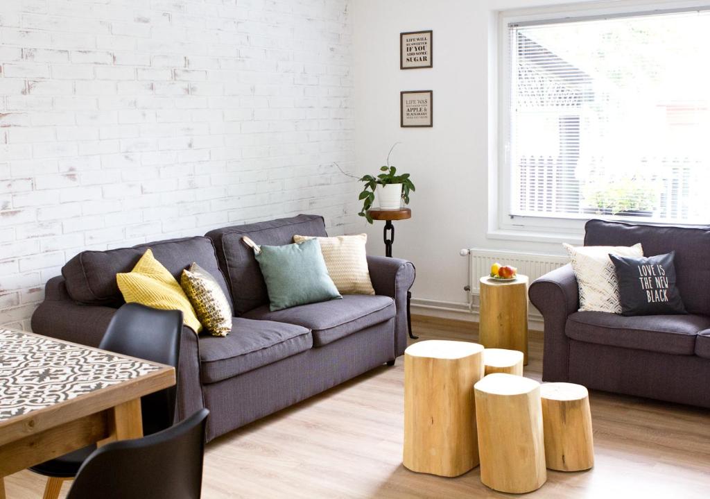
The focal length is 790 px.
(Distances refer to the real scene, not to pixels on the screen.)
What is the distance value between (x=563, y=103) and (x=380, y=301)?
1908 mm

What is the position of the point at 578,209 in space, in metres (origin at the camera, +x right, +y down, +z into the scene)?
(1.52, -0.27, 5.39)

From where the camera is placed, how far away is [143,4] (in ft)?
14.4

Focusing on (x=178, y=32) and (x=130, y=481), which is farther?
(x=178, y=32)

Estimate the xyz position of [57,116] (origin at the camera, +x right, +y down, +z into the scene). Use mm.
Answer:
(-1492, -664, 3982)

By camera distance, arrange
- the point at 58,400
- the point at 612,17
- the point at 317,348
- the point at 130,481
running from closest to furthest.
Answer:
the point at 130,481, the point at 58,400, the point at 317,348, the point at 612,17

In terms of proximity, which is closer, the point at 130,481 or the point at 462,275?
the point at 130,481

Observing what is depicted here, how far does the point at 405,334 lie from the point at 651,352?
1534 millimetres

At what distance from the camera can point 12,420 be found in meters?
1.91

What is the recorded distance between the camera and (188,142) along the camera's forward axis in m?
4.73

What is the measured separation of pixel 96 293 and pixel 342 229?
2.60 m

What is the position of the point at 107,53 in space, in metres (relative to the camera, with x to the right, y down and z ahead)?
(-1.31, -1.04, 4.21)

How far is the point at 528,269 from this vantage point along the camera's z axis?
535 cm

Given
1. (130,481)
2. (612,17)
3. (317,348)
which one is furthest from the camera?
(612,17)

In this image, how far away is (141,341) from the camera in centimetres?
274

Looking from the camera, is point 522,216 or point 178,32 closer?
point 178,32

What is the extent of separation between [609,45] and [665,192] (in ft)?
3.31

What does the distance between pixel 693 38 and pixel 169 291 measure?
3.46m

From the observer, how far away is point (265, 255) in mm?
4605

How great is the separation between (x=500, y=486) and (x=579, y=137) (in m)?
2.87

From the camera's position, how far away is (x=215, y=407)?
12.1 ft

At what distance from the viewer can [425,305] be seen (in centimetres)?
598

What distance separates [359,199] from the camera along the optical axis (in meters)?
5.58
